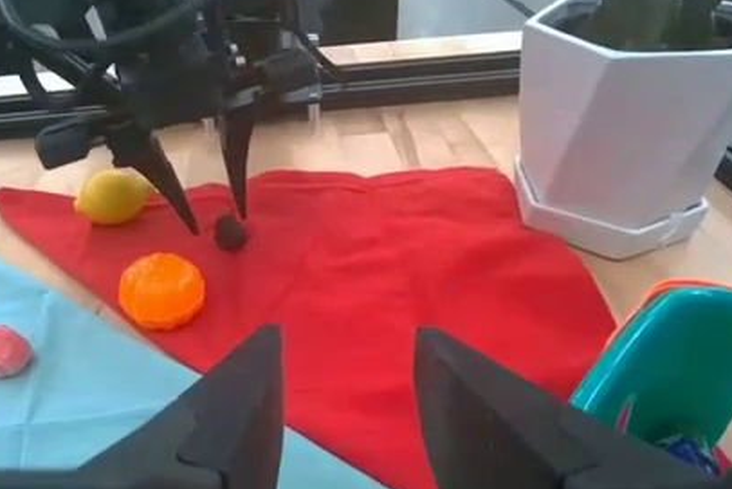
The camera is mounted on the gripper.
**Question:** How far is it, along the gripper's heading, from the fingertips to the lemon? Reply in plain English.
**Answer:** It's 13.6 inches.

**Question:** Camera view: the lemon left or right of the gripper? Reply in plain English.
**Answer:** From what I can see, left.

